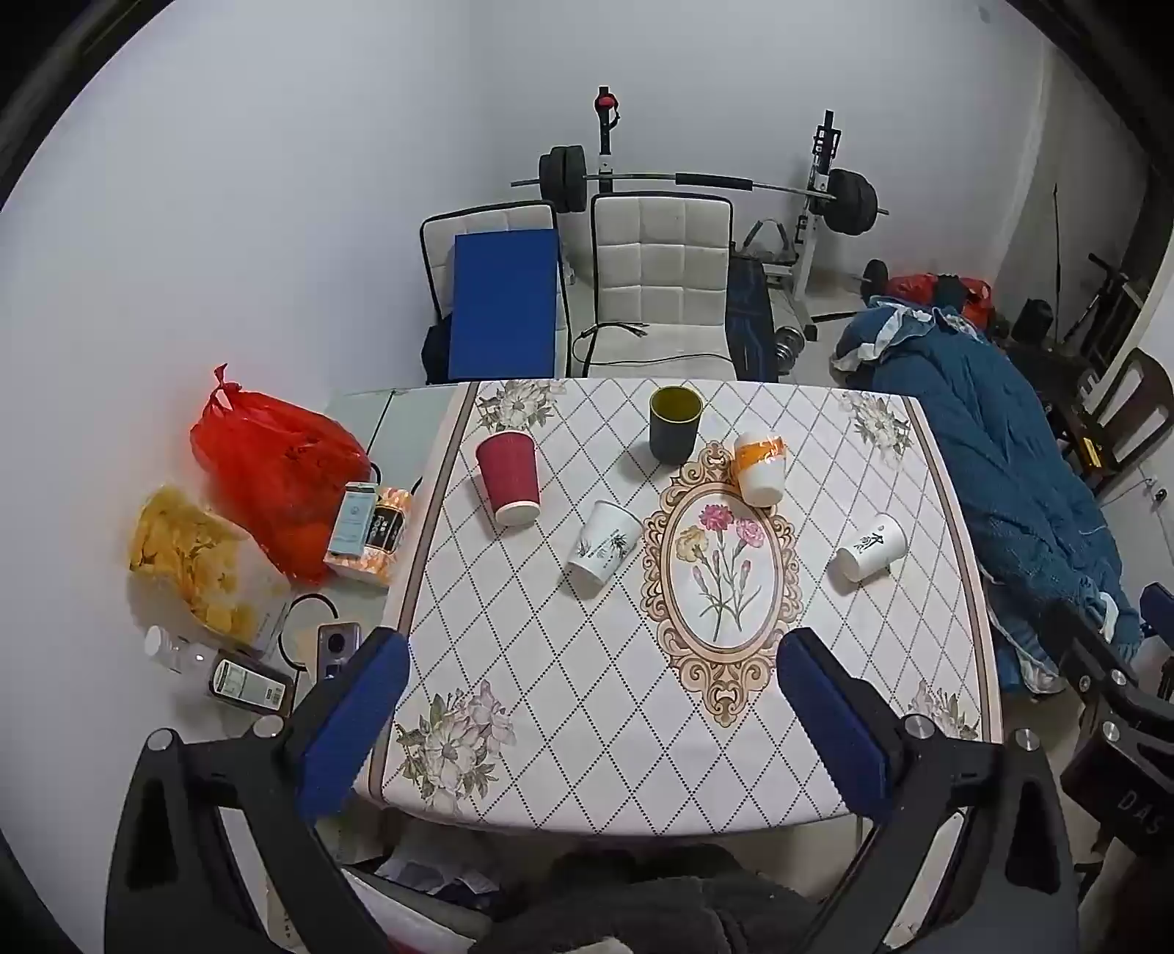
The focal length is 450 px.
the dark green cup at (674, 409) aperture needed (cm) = 6.7
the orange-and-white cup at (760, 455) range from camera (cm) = 59.1
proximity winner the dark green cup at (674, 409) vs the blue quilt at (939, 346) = dark green cup
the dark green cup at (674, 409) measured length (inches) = 4.6
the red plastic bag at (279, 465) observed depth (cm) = 52.5
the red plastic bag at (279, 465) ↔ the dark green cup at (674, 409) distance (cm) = 57.7
